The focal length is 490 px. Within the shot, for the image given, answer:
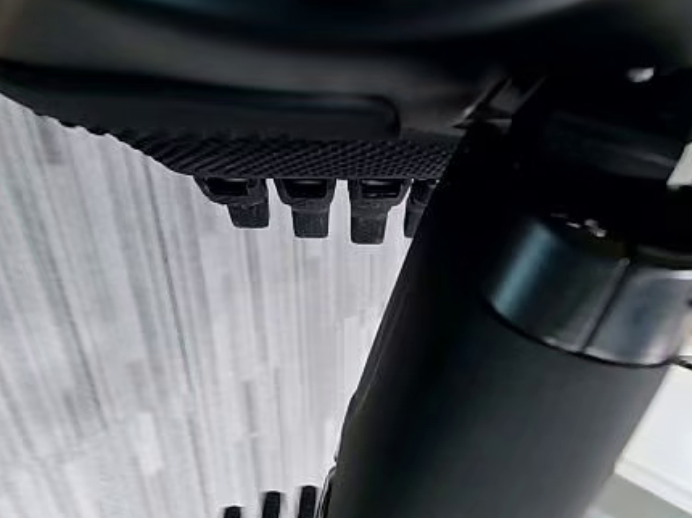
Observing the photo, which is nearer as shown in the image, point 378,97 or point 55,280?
point 378,97

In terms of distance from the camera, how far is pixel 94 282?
670 millimetres

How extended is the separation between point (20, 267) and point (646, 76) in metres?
0.695

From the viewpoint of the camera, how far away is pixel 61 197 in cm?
61.1

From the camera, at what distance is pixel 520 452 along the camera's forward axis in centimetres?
6.9

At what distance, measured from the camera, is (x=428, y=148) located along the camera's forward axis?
0.088m

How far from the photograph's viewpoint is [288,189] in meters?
0.149

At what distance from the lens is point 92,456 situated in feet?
2.452

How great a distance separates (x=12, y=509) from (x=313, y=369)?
1.829 feet

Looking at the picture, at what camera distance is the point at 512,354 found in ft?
0.209

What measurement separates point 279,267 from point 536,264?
2.779 ft

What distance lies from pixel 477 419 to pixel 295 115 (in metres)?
0.050

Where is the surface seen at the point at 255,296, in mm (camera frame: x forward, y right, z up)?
(877, -163, -70)

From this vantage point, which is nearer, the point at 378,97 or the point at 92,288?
the point at 378,97

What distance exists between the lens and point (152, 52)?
5.7 centimetres

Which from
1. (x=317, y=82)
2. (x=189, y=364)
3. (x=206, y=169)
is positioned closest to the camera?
(x=317, y=82)

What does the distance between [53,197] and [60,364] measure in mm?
231

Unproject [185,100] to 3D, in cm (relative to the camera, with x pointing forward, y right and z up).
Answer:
(6.4, -2.1, 2.0)

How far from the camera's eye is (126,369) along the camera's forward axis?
742mm

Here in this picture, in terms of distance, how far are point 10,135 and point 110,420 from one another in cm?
43.3

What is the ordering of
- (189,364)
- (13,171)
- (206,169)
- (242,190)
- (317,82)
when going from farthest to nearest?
(189,364)
(13,171)
(242,190)
(206,169)
(317,82)

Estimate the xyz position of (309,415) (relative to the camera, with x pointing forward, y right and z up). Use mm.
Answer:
(1099, -82, -360)

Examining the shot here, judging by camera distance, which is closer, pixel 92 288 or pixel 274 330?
pixel 92 288
